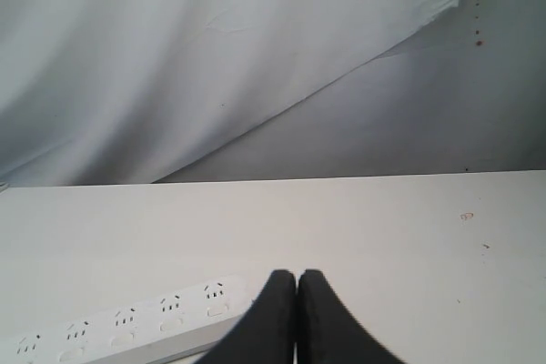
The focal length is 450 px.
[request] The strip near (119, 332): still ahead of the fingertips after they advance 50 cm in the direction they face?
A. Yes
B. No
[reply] B. No
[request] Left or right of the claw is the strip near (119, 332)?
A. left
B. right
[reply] A. left
